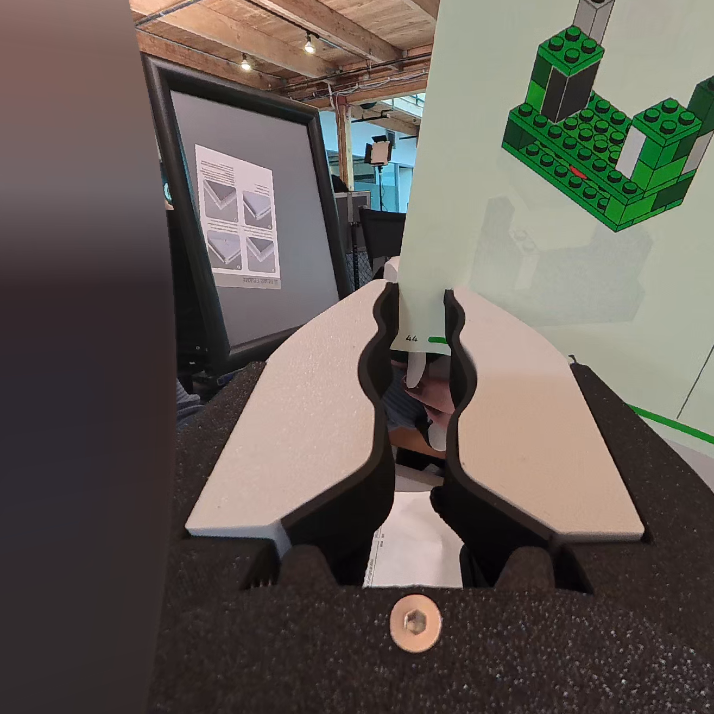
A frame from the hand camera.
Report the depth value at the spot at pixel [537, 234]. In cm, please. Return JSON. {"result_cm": 12.0}
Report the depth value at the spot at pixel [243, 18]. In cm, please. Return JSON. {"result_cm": 449.3}
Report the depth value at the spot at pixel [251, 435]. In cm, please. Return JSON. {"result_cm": 8.2}
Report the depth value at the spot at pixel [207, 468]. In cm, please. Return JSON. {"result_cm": 7.7}
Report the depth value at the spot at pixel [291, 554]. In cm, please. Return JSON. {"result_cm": 6.3}
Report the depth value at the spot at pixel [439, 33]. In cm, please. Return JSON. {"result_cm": 10.8}
